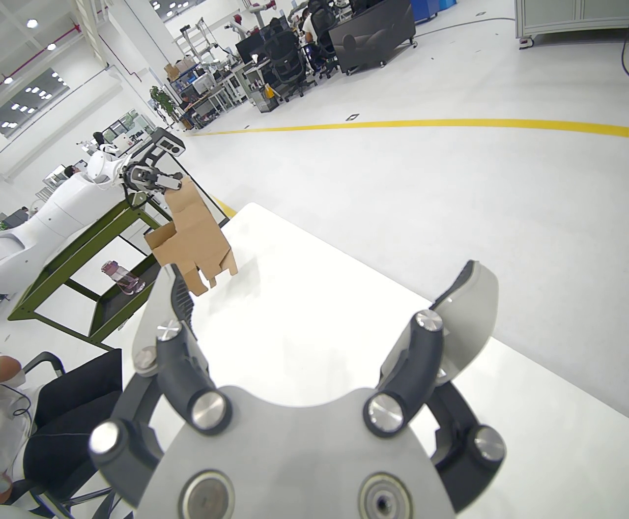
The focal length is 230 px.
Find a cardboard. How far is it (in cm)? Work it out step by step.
Pixel: (193, 240)
Edges: (155, 257), (215, 222)
Size in the image = √((215 - 155)² + (257 - 222)²) = 69 px
Actual size ≈ 14.0 cm
Distance from the camera = focal length · actual size / size in the image = 230 · 14.0 / 69 = 46.7 cm
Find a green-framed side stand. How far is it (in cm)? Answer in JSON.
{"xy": [114, 307], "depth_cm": 103.7}
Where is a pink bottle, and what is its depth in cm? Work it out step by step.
Pixel: (129, 283)
Edges: (103, 266), (139, 291)
Size in the image = √((139 - 103)² + (291 - 266)²) = 44 px
Actual size ≈ 18.3 cm
Distance from the camera = focal length · actual size / size in the image = 230 · 18.3 / 44 = 95.7 cm
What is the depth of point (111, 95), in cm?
528.9
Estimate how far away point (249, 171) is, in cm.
282.0
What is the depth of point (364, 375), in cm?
32.3
